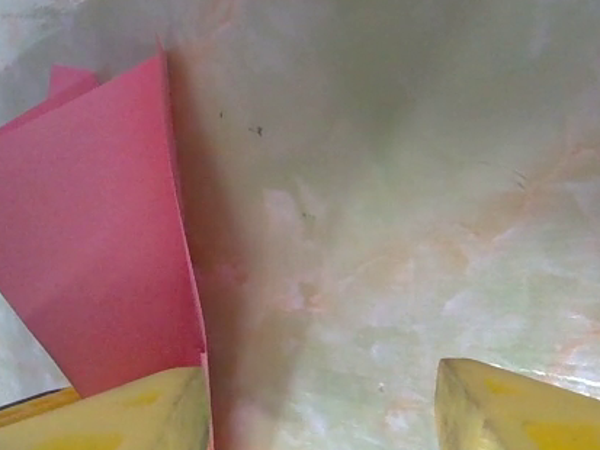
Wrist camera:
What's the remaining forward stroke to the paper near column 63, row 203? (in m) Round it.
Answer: 0.09 m
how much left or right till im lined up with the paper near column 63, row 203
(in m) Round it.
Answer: left: 0.08 m
